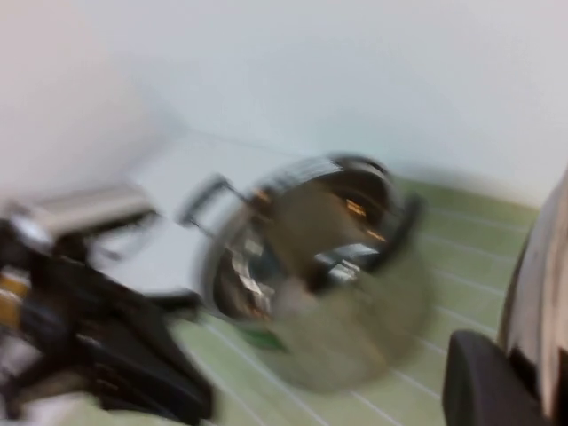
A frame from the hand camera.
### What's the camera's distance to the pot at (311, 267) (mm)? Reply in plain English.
Close to 650 millimetres.

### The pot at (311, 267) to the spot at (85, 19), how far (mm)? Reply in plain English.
Roughly 989 millimetres in a straight line.

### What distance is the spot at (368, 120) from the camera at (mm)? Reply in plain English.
I'd say 717 millimetres.

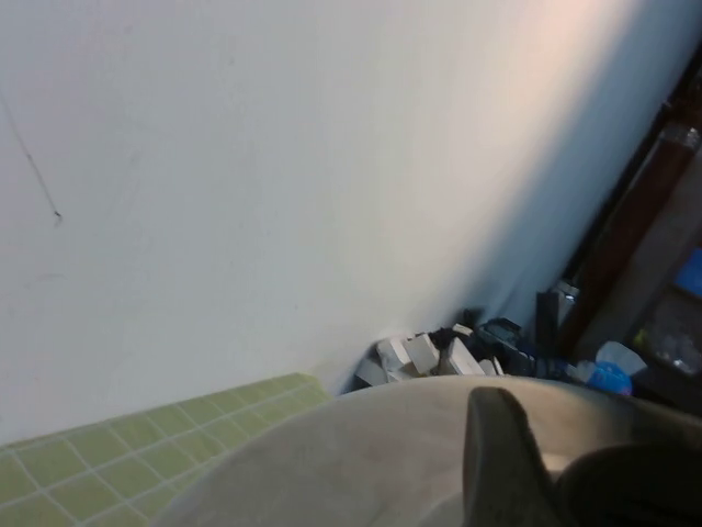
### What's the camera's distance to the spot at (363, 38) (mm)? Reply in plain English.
Close to 590 millimetres.

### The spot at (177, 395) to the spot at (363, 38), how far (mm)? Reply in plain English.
Roughly 386 millimetres in a straight line.

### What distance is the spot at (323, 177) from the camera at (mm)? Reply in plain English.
I'd say 660 millimetres.

